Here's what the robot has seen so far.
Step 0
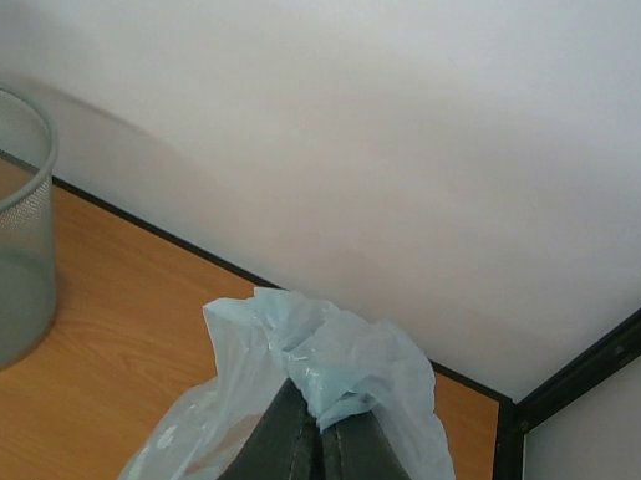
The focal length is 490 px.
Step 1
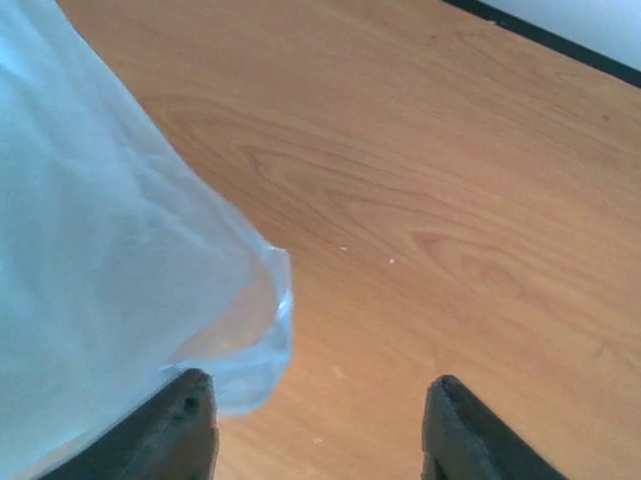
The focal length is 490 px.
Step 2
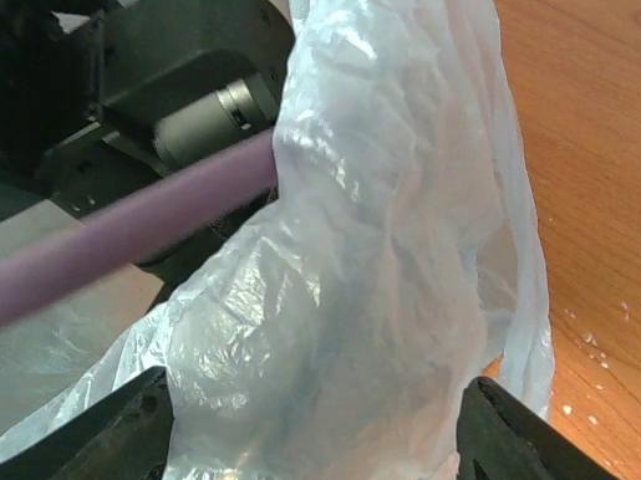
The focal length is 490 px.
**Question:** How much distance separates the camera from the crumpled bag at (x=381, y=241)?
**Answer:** It's 109 mm away.

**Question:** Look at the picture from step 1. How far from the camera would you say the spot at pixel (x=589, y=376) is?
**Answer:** 328 mm.

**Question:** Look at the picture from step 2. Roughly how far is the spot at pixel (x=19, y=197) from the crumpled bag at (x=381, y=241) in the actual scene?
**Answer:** Straight line: 125 mm.

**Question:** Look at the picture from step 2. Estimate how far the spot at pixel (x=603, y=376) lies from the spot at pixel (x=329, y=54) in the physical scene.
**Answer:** Somewhere around 262 mm.

